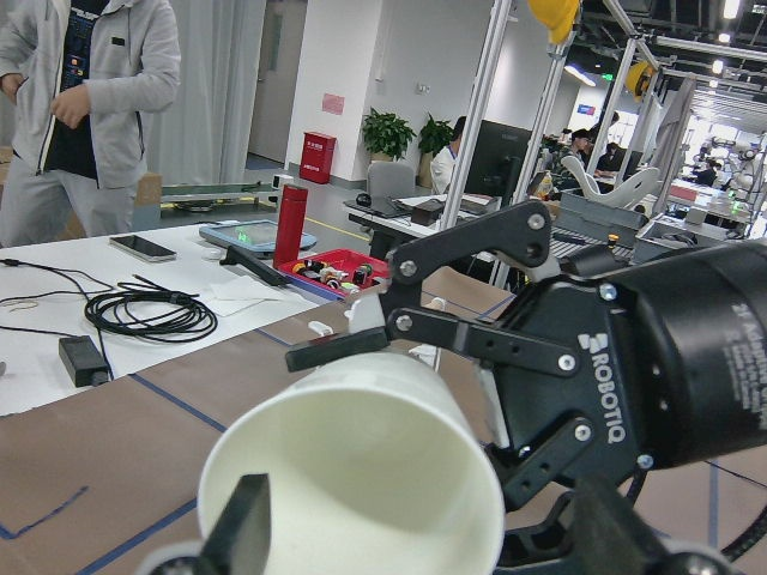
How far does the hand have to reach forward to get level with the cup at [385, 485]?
roughly 33 mm
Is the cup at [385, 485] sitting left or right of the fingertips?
left
